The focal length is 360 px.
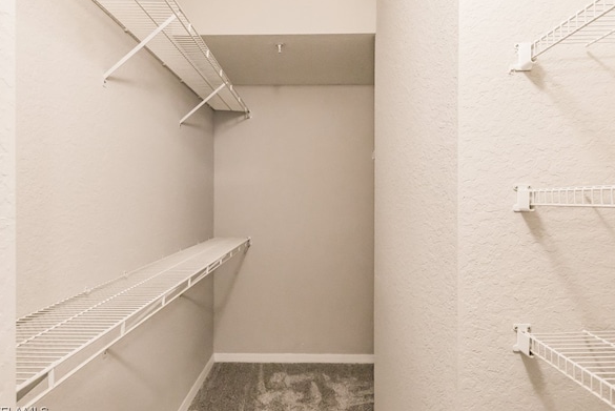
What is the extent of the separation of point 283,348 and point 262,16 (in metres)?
2.17

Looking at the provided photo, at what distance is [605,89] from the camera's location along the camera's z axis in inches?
30.9

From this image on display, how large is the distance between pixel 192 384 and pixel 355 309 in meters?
1.17

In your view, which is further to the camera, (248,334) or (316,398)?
(248,334)

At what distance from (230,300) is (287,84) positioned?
1619mm

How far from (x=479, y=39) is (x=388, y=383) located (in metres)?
1.27

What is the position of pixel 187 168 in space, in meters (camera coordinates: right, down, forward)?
(-0.69, -0.21, 2.08)

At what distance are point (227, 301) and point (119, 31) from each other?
1.92 meters

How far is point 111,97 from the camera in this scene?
4.11ft

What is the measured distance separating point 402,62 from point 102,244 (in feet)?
3.88

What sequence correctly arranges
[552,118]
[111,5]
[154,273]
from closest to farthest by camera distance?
1. [552,118]
2. [111,5]
3. [154,273]

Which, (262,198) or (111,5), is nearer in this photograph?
(111,5)

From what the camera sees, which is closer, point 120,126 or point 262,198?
point 120,126

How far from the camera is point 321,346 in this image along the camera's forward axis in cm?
265

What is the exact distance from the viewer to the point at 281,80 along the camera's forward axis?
2.51 meters

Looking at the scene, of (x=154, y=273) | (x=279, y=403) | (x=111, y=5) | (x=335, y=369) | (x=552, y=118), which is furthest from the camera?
(x=335, y=369)

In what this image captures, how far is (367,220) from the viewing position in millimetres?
2613

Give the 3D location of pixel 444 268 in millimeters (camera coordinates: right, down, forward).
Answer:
(335, 154, 887)

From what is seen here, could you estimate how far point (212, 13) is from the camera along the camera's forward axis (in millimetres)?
1788

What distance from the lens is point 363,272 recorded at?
2.62m

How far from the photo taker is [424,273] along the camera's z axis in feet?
3.35

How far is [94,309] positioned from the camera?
968mm

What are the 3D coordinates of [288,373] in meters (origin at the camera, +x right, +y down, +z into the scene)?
(-0.13, 1.14, 2.47)
